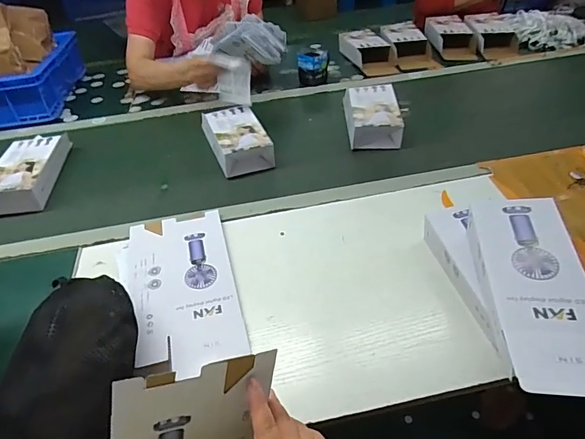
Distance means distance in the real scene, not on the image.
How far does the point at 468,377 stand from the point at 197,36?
1.07m

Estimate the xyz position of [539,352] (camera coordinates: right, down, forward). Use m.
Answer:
(0.225, 0.122, 0.387)

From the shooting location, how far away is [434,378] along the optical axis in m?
0.49

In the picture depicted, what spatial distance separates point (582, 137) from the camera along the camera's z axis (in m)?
1.04

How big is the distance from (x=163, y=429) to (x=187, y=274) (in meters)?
0.27

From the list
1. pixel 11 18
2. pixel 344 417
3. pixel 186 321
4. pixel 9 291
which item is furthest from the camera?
pixel 11 18

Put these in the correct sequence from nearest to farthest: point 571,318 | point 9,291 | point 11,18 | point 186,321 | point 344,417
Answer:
point 571,318 → point 344,417 → point 186,321 → point 9,291 → point 11,18

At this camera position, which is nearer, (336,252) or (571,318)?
(571,318)

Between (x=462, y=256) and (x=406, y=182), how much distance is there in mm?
214

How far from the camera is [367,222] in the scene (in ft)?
2.20

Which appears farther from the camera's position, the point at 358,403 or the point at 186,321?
the point at 186,321

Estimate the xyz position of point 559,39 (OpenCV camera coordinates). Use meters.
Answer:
(0.684, -0.462, 1.085)

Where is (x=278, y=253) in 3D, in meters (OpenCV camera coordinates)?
(-0.021, 0.051, 0.640)

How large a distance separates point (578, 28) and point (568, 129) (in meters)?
0.29

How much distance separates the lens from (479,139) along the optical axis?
1.11 metres

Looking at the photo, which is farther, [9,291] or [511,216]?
[9,291]

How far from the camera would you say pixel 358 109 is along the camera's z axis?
83.6 centimetres

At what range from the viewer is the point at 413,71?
1074mm

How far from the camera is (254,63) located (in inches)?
39.27

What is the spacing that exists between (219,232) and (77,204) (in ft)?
1.59

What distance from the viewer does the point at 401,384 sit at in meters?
0.48

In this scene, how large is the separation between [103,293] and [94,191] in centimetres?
55.0

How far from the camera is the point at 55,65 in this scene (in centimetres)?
102.5
